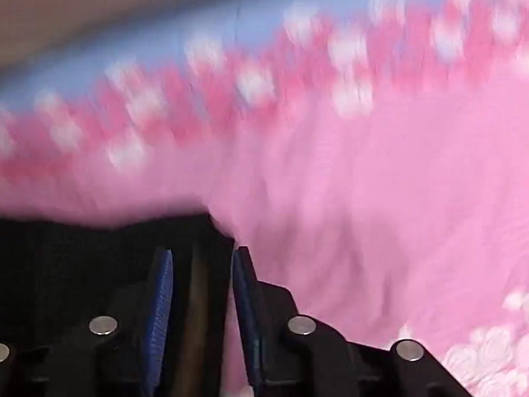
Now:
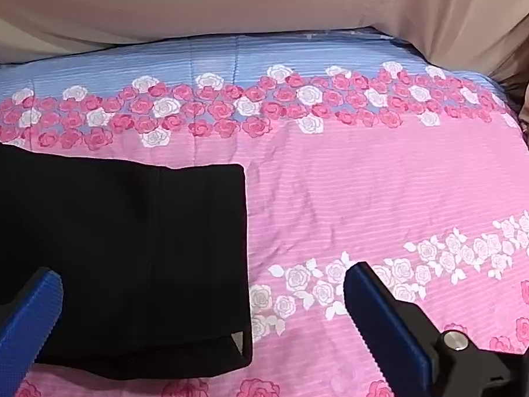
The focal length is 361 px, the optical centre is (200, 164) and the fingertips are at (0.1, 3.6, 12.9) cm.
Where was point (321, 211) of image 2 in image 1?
[370, 250]
